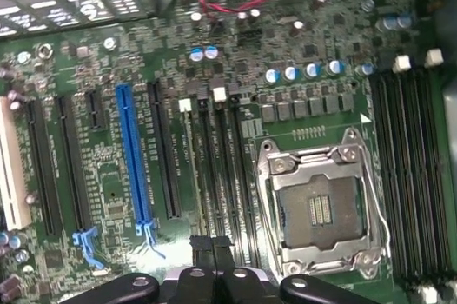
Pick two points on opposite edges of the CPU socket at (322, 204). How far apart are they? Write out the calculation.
Physical span ~ 8.3 cm
Edges: (314, 148), (332, 271)
Span in pixels = sqrt((332 - 314)**2 + (271 - 148)**2) = 124 px
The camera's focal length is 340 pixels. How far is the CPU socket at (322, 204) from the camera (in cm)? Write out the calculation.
Distance from the camera = focal length * physical span / span in pixels = 340 * 8.3 / 124 = 22.8 cm
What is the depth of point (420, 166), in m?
0.222
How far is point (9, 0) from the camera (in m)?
0.172
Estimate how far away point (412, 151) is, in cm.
22.3
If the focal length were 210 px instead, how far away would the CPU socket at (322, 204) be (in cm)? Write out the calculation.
Distance from the camera = focal length * physical span / span in pixels = 210 * 8.3 / 124 = 14.1 cm
